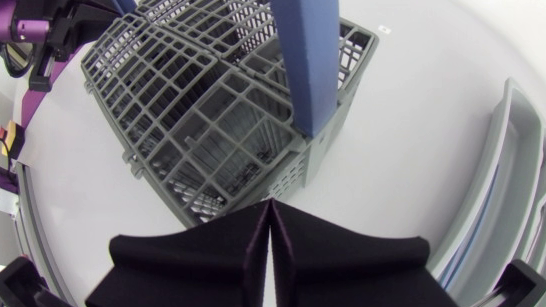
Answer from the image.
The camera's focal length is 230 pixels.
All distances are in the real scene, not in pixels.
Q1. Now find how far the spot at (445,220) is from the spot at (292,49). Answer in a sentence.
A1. The spot at (292,49) and the spot at (445,220) sit about 0.227 m from each other.

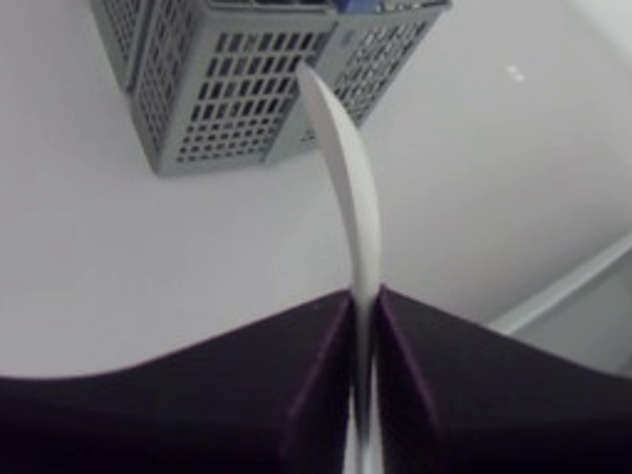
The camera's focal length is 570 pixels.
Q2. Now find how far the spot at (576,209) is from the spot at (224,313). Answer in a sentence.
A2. The spot at (224,313) and the spot at (576,209) sit about 0.307 m from each other.

